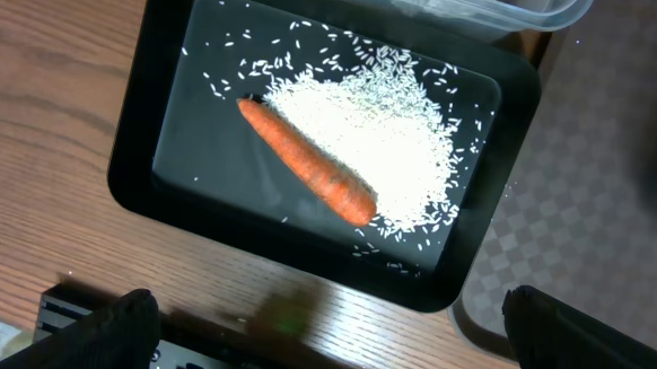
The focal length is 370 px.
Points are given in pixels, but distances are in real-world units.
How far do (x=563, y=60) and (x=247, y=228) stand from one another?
0.889 feet

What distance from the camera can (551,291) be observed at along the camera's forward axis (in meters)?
0.29

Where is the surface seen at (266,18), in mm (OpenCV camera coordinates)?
(-47, -127, 277)

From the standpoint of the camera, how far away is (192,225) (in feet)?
0.94

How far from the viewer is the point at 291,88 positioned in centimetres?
28.2

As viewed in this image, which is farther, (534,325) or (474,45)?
(474,45)

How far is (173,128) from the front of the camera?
0.30m

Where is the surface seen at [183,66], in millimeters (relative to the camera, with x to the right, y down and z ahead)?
(-115, -94, 288)

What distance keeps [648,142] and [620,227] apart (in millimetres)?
65

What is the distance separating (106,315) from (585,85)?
12.37 inches

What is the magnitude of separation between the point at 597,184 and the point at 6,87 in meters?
0.48

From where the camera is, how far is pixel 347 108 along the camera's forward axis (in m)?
0.28

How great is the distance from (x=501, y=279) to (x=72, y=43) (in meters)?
0.40

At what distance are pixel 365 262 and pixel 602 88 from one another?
0.22 metres

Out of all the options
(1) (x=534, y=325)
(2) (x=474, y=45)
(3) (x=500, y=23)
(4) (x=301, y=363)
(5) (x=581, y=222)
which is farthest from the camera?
(4) (x=301, y=363)

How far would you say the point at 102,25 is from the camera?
0.29 metres

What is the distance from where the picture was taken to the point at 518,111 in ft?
0.85

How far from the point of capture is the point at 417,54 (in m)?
0.27

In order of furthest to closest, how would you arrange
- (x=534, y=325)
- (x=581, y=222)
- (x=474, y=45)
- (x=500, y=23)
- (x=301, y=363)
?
(x=301, y=363) → (x=581, y=222) → (x=474, y=45) → (x=500, y=23) → (x=534, y=325)

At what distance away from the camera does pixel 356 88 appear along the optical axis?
27.8 centimetres

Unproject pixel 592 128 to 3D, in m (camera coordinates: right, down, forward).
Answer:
(0.194, -0.042, 0.266)

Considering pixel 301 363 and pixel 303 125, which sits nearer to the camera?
pixel 303 125

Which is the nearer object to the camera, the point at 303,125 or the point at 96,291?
the point at 303,125
